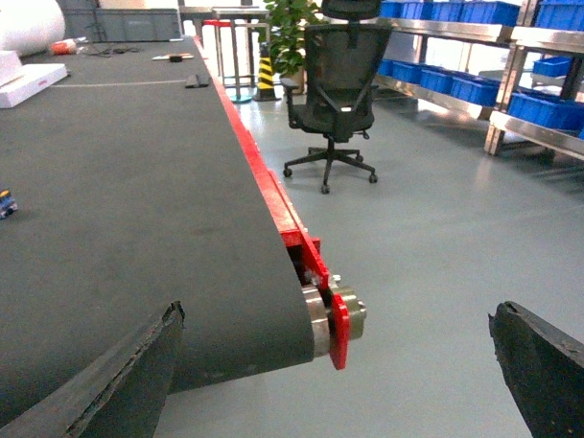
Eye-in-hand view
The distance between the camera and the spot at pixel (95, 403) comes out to 7 centimetres.
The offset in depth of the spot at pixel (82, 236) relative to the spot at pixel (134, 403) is 47 centimetres.
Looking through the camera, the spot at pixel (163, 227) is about 56 centimetres away.
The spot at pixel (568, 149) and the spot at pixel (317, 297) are 251 centimetres apart.
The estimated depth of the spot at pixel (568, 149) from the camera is 228 centimetres.
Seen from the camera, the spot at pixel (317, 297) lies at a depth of 45 centimetres.
